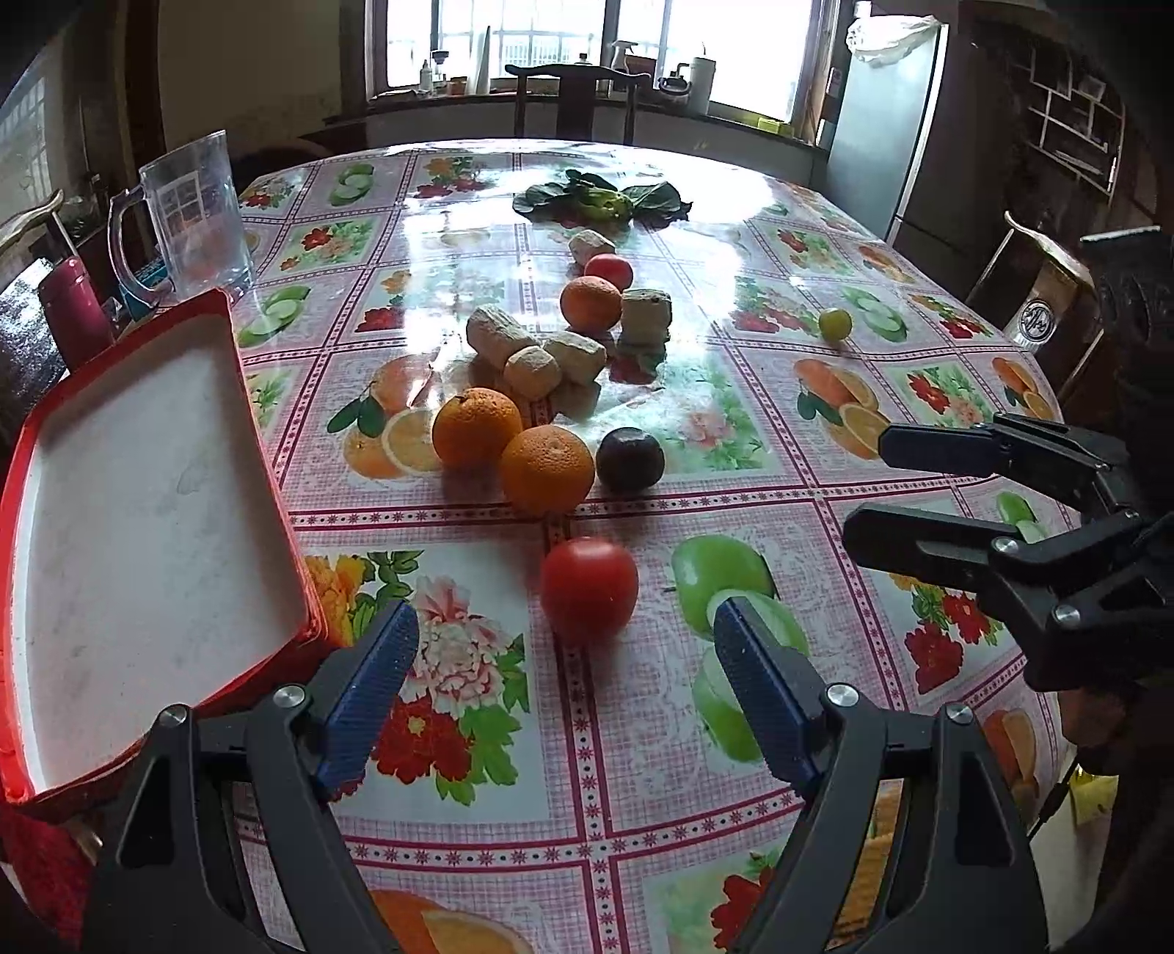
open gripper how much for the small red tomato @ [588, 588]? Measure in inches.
The true width of the small red tomato @ [588, 588] is 1.2 inches.
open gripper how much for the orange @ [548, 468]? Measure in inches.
The true width of the orange @ [548, 468] is 1.3 inches.
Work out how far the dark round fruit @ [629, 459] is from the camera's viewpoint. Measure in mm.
The range from the camera to the dark round fruit @ [629, 459] is 172 millimetres.
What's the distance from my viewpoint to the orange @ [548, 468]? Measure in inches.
From the lens, the orange @ [548, 468] is about 6.2 inches away.
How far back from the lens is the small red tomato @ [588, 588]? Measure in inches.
The distance from the camera to the small red tomato @ [588, 588] is 5.0 inches.
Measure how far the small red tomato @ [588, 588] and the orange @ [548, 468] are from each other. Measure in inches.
Going straight from the small red tomato @ [588, 588] to the orange @ [548, 468] covers 1.8 inches.
